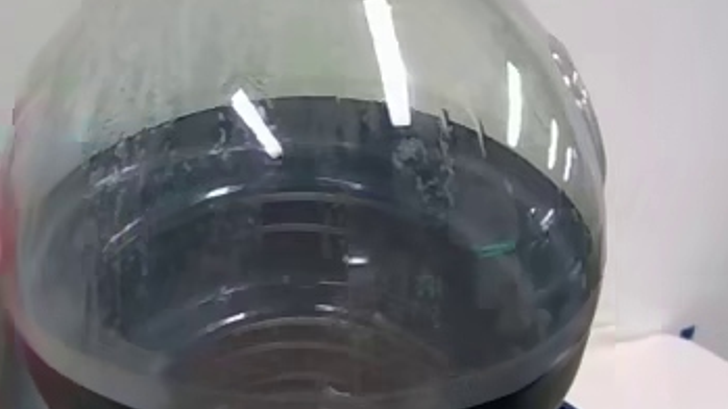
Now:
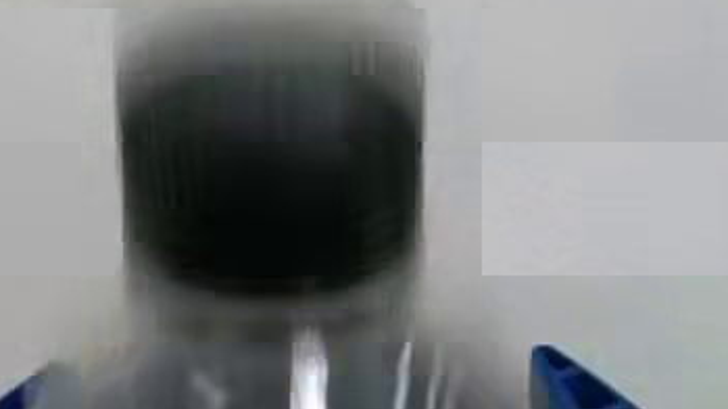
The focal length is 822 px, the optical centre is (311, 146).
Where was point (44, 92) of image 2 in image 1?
out of view
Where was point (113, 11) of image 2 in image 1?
out of view
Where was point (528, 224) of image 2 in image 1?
out of view
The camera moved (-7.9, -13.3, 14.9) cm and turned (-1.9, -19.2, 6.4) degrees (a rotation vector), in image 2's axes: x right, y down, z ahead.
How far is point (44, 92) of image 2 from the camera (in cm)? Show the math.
Same point in image 1: out of view, so can't triangulate
Depth ≈ 23.5 cm
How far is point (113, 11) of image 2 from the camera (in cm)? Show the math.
Same point in image 1: out of view, so can't triangulate
Depth ≈ 22.9 cm
